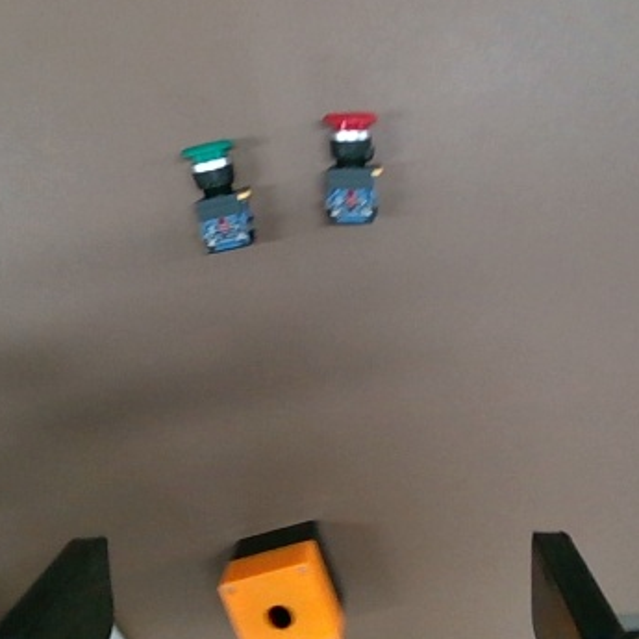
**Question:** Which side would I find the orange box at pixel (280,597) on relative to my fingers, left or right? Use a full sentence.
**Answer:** Measured against the claw, the orange box at pixel (280,597) lies left.

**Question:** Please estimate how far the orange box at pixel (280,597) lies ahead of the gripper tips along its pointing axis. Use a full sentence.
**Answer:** The gripper's remaining advance to be level with the orange box at pixel (280,597) is 36.1 cm.

